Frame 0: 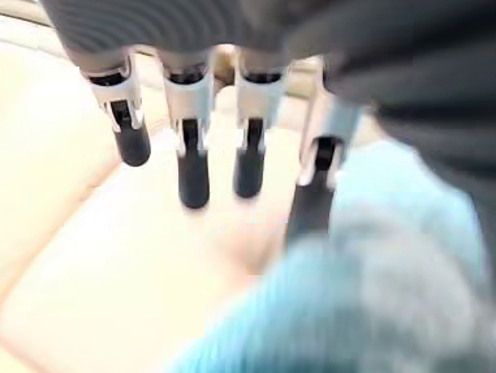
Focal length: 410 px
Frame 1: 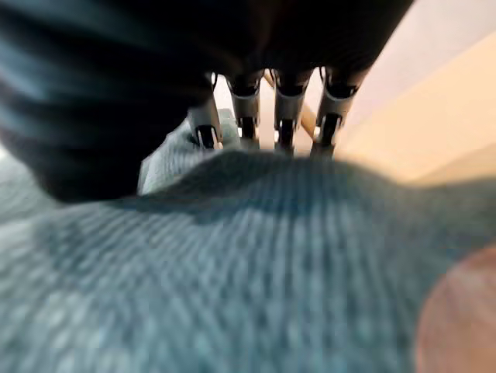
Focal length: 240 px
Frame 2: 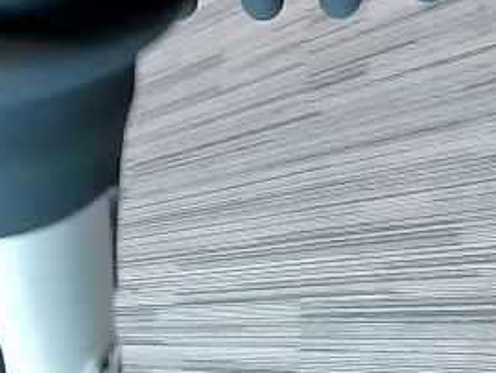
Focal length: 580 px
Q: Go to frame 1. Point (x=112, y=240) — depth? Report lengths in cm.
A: 6.7 cm
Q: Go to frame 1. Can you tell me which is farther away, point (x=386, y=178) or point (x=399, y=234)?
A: Point (x=386, y=178)
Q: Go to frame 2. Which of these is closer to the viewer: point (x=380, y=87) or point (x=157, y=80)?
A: Point (x=380, y=87)
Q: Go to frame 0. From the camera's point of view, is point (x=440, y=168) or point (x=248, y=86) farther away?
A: Point (x=248, y=86)
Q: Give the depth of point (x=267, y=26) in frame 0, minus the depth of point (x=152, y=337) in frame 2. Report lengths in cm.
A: -89.4 cm
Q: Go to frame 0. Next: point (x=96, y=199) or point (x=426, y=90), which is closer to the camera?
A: Point (x=426, y=90)
